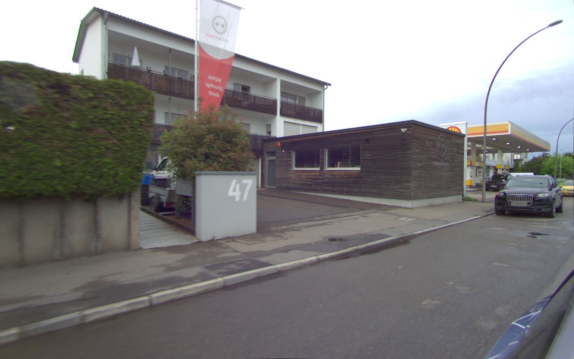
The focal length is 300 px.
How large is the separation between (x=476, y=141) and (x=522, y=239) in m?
29.2

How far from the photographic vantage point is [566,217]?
11509mm

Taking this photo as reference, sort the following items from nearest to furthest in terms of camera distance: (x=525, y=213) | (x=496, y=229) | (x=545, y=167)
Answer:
(x=496, y=229) < (x=525, y=213) < (x=545, y=167)

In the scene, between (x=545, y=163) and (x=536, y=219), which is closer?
(x=536, y=219)

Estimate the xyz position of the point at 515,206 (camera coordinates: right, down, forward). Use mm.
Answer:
(9458, 1178, 12097)

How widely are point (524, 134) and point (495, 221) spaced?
22737mm

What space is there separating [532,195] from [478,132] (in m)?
17.0

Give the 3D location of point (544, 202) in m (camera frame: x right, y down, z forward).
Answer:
(10.31, 0.98, 11.71)

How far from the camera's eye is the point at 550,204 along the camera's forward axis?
1156 cm

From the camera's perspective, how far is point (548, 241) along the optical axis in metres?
7.14

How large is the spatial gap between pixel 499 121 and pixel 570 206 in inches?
412

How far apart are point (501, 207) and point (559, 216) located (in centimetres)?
186

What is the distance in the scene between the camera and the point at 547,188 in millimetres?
11720

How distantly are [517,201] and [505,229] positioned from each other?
5079 millimetres

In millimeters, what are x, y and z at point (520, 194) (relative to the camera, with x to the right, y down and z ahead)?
(9625, 734, 12006)

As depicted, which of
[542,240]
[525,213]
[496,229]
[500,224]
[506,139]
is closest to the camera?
[542,240]

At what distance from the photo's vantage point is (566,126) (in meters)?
39.3

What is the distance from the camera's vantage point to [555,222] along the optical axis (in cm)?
1002

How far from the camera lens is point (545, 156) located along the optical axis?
238 ft

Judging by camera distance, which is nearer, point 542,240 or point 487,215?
point 542,240

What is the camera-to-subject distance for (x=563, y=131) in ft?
130

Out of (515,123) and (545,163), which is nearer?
(515,123)

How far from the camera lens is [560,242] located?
6.91m
